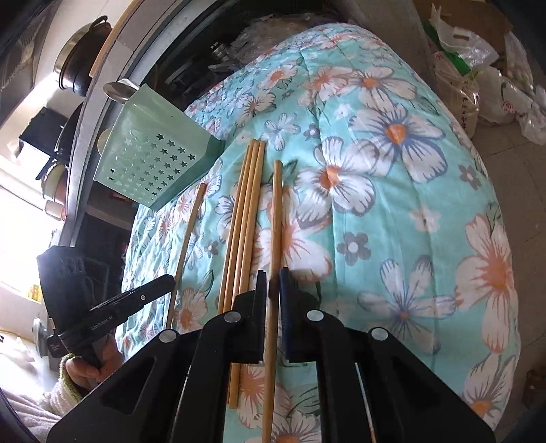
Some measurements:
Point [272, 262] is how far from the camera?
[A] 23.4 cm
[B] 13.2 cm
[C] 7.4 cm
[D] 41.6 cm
[B] 13.2 cm
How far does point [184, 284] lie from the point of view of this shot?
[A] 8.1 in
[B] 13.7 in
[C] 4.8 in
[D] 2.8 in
[A] 8.1 in
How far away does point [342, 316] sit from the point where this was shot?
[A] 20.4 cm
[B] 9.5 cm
[B] 9.5 cm
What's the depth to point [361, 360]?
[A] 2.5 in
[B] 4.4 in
[A] 2.5 in
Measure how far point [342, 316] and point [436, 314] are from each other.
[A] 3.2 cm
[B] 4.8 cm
[B] 4.8 cm
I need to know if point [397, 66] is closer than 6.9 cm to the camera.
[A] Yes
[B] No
[B] No
